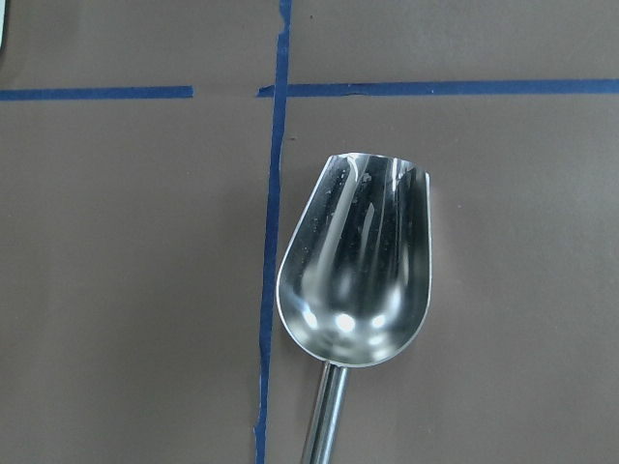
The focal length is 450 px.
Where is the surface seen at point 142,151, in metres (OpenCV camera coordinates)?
(-0.138, -0.065, 0.367)

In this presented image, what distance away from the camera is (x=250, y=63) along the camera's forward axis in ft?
1.159

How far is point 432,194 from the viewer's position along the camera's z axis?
0.324 meters

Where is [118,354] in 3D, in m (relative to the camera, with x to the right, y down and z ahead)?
(-0.156, 0.100, 0.362)

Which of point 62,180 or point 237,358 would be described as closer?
point 237,358

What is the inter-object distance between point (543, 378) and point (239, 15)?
1.154 feet

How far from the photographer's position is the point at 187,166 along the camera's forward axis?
0.359 meters

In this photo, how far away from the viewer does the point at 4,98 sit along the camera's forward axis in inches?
15.45

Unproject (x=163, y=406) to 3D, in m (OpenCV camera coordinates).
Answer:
(-0.116, 0.139, 0.353)

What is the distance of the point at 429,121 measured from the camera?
326mm

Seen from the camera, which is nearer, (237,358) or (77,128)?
(237,358)

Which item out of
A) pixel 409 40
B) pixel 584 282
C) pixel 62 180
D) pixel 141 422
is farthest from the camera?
pixel 62 180

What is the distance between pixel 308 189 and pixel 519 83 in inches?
6.65

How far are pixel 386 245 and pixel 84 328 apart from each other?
0.843 feet

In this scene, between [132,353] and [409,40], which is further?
[132,353]

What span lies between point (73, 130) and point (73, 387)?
0.704 ft

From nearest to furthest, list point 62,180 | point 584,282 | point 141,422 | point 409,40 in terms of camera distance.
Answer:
point 584,282, point 409,40, point 141,422, point 62,180

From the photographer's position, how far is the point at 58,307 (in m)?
0.373

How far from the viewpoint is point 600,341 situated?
300mm

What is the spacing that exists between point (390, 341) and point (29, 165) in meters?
0.334

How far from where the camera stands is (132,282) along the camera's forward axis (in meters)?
0.363

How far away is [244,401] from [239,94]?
0.239 metres

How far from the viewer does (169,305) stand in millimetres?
357
